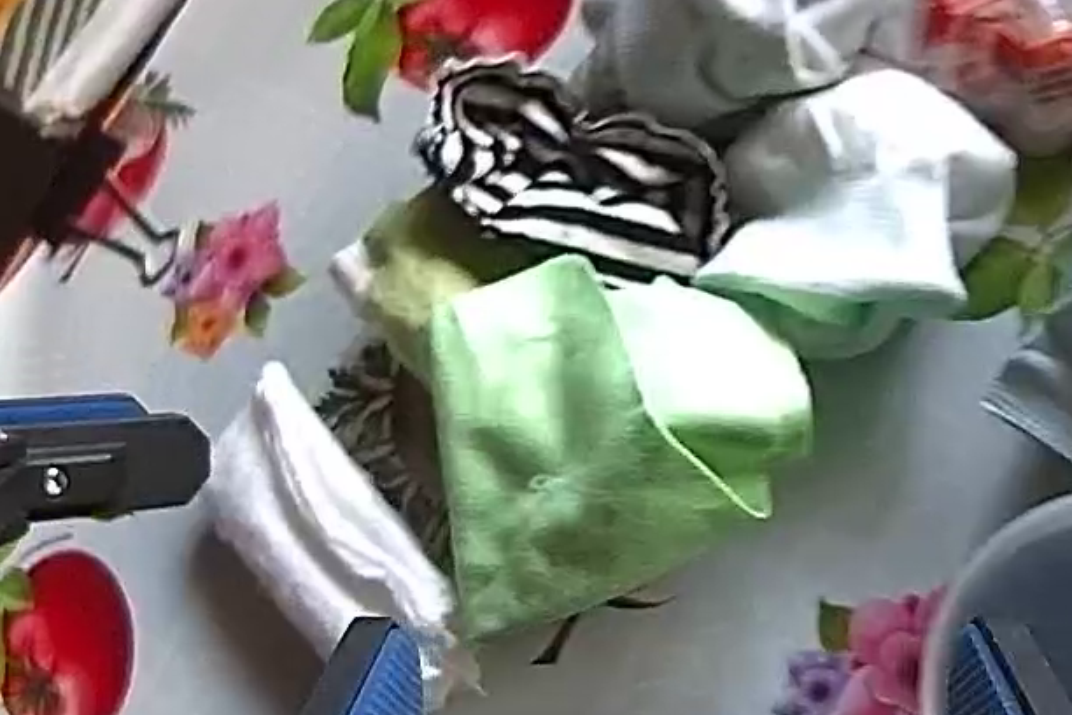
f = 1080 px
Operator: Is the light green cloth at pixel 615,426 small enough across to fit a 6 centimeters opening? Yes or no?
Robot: No
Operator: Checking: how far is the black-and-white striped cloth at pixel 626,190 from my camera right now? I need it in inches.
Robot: Roughly 10.9 inches
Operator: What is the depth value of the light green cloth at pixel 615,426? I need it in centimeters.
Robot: Roughly 22.1 centimeters
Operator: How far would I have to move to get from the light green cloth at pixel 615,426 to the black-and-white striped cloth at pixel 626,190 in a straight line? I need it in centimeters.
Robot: Roughly 8.0 centimeters
